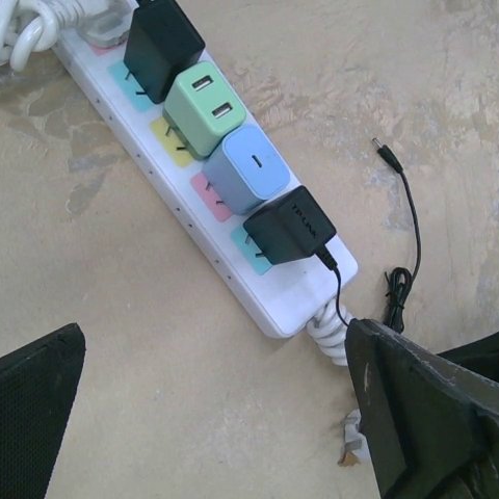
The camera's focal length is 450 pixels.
Operator: Name the side of the black plug at (x=289, y=228) where the green adapter at (x=204, y=109) isn't, right or left. Answer in JSON.
Robot: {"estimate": "right"}
Operator: Turn the picture a full 360 degrees. Is the green adapter at (x=204, y=109) now to the right or left of the black plug at (x=289, y=228)? Answer in JSON.
Robot: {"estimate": "left"}
